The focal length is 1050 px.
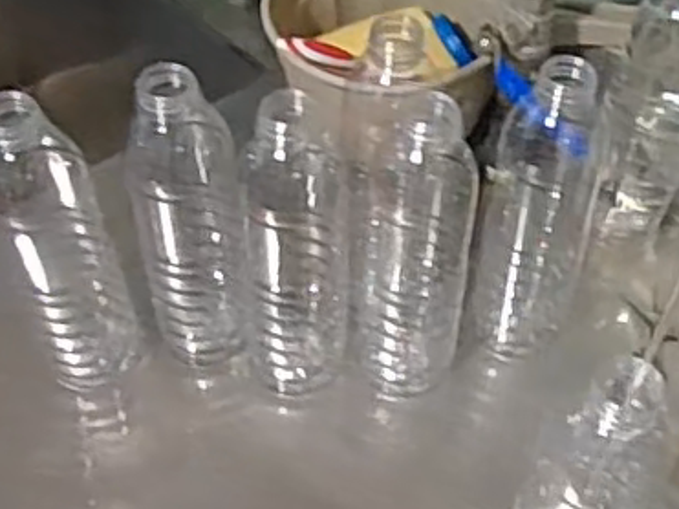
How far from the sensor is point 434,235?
0.614 m

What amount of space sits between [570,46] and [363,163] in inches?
8.51

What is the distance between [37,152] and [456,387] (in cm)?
30.2

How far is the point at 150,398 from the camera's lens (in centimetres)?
69.1

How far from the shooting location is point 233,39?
0.927 m

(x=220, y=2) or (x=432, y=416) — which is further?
(x=220, y=2)

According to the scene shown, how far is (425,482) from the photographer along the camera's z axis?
662 mm

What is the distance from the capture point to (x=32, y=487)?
732 millimetres

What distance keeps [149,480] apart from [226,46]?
0.415 m

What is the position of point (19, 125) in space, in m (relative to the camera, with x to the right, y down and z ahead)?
(-0.158, -0.064, 0.529)

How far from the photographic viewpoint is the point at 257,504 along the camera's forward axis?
2.174 ft

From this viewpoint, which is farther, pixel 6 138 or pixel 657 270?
pixel 657 270

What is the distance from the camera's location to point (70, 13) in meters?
1.330

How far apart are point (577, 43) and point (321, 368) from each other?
28.9 cm

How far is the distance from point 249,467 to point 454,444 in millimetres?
133

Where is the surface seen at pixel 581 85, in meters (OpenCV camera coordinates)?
(0.127, -0.089, 0.548)

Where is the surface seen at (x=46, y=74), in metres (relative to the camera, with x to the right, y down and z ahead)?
(-0.387, -0.239, 1.422)

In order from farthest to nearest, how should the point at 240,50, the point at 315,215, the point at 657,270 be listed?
1. the point at 240,50
2. the point at 657,270
3. the point at 315,215

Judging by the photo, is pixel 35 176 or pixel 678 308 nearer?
pixel 35 176

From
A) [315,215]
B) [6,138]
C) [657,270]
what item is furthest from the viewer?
[657,270]

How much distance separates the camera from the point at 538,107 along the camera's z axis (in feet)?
1.837

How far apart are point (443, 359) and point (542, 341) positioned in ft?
0.218

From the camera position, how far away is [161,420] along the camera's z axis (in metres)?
0.690
